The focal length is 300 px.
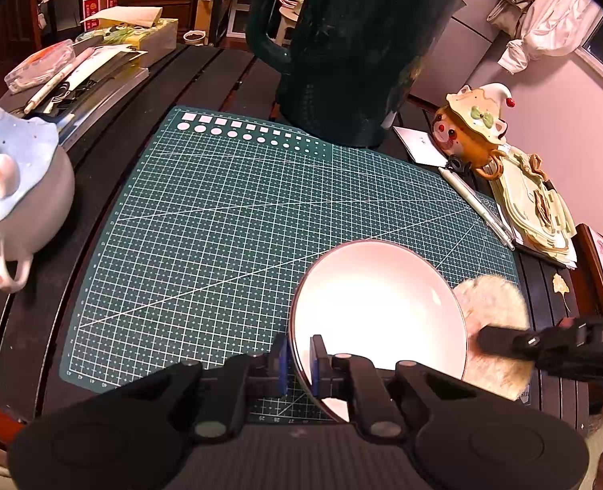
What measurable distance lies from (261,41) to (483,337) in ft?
1.08

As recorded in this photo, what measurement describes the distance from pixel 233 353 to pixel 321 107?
25.3 cm

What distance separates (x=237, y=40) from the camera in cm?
150.8

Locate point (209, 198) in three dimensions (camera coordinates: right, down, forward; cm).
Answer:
(-7.7, -4.0, 24.0)

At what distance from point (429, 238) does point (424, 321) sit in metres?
0.14

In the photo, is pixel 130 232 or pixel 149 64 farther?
pixel 149 64

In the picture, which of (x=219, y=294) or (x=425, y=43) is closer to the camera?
(x=219, y=294)

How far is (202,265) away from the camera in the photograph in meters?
0.21

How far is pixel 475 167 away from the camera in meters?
0.36

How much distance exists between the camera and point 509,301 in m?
0.16

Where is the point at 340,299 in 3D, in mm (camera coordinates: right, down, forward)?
(21, 30, 159)

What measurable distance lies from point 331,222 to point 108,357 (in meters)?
0.21

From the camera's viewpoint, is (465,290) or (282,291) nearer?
(465,290)

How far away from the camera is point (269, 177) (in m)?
0.27

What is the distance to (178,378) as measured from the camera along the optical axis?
0.240 feet

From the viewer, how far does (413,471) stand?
0.137 feet

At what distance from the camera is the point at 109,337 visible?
0.535 feet

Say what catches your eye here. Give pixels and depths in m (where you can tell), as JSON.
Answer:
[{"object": "cutting mat", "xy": [229, 219], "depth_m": 0.234}, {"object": "large jug", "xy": [361, 55], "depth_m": 0.239}, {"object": "teapot", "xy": [17, 187]}, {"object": "bowl", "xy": [381, 311], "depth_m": 0.164}]
